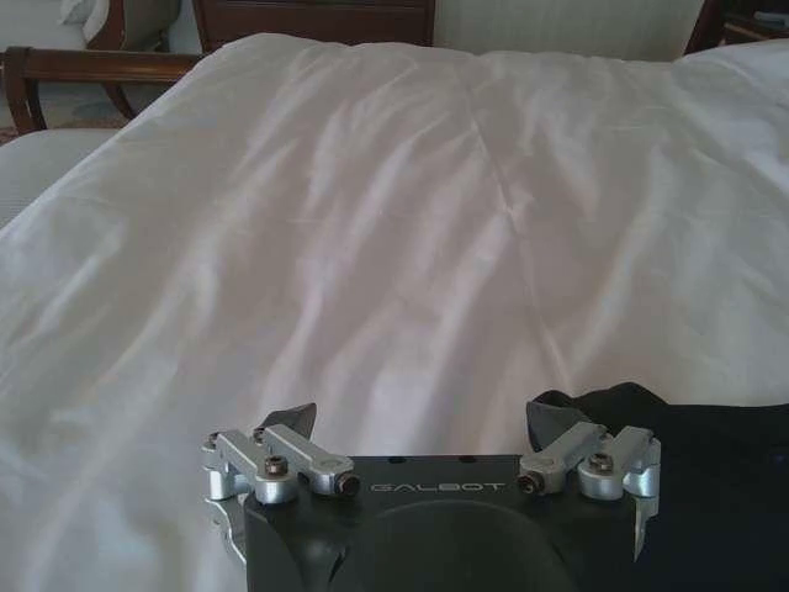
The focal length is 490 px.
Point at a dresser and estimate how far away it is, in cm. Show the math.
Pixel: (349, 21)
Edges: (197, 25), (433, 25)
Apparent span = 433 - 197 = 236 px
Physical span ≈ 111.1 cm
Depth = focal length * physical span / apparent span = 490 * 111.1 / 236 = 230.7 cm
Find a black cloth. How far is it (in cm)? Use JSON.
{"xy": [719, 535], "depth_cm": 24.1}
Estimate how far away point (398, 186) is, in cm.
53.2
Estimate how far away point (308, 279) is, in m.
0.41
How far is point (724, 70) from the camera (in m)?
1.02
